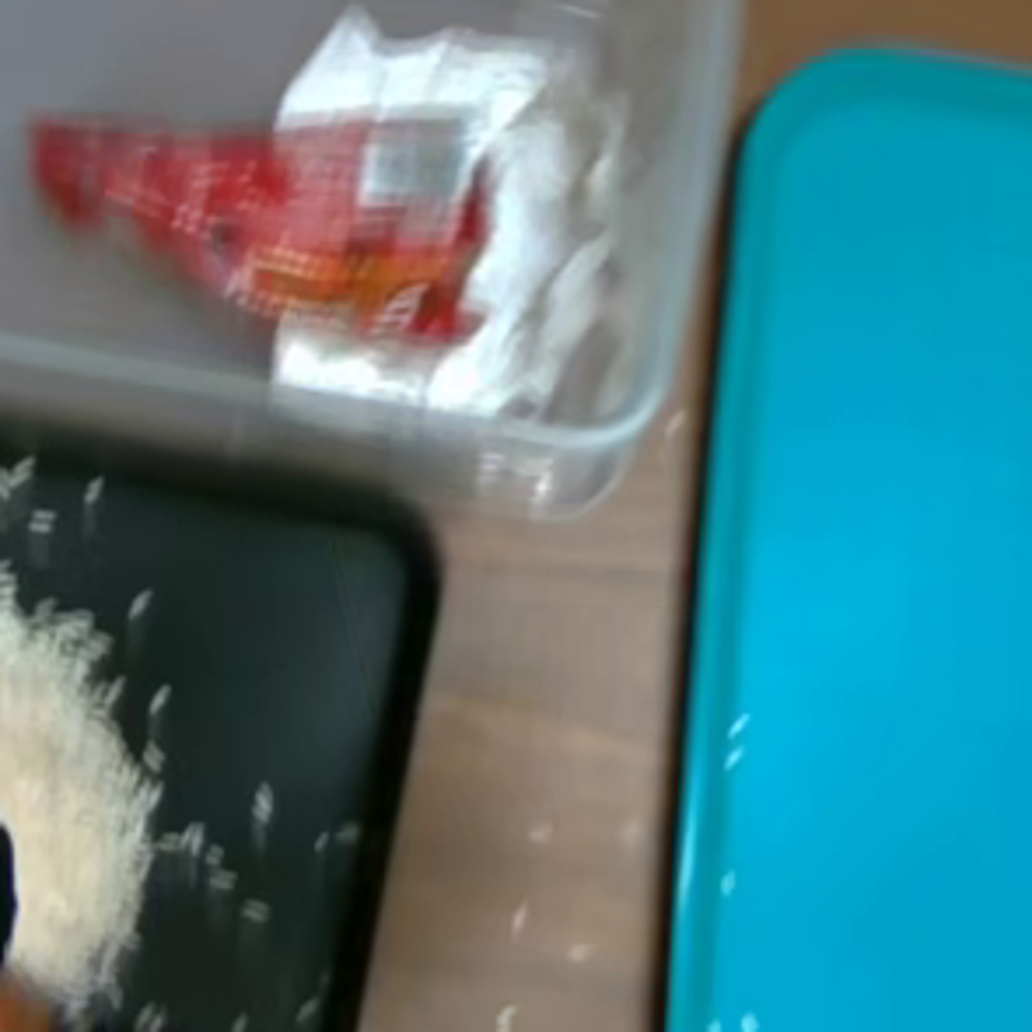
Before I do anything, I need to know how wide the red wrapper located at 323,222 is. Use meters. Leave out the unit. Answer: 0.051
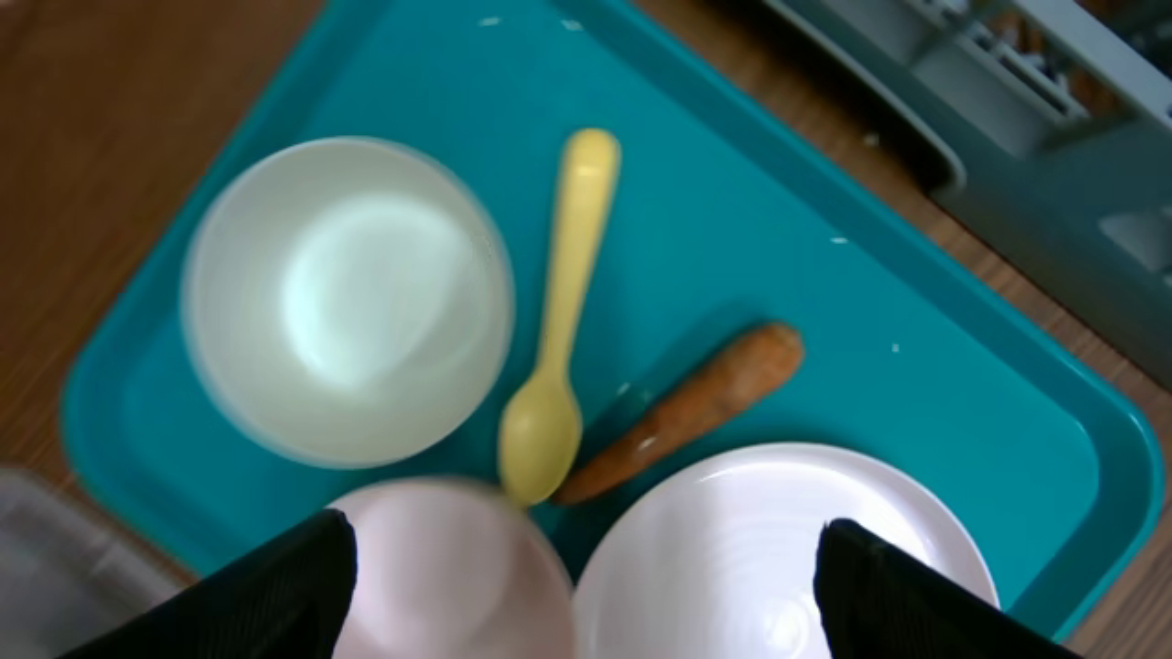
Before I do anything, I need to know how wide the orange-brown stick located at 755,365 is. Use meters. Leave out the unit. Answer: 0.020
